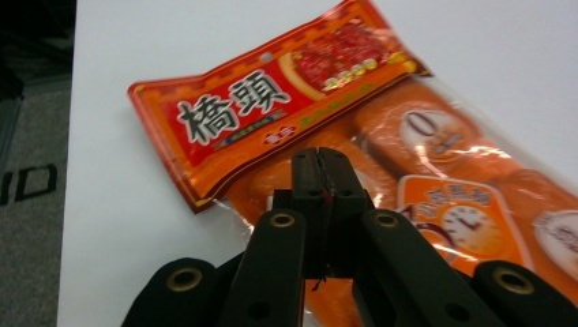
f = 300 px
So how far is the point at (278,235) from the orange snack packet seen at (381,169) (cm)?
10.0 cm
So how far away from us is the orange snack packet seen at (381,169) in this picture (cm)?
14.9 cm
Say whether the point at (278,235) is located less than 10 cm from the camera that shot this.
Yes
